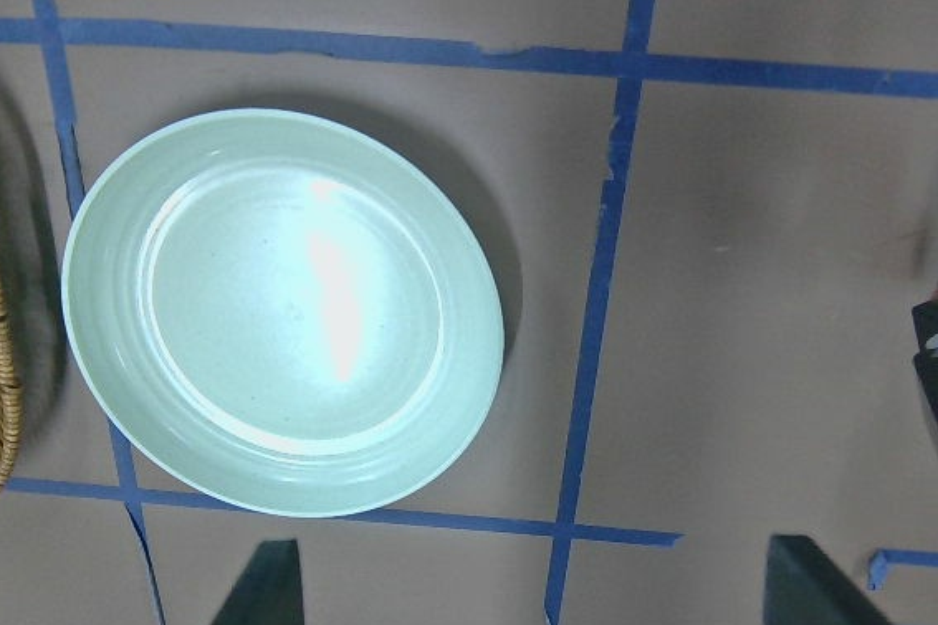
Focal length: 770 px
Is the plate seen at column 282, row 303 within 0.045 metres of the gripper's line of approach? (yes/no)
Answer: no
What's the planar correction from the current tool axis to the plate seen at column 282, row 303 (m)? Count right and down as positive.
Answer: (-0.105, -0.026)
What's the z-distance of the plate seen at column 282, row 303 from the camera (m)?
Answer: 0.356
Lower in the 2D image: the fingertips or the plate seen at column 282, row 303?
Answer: the fingertips
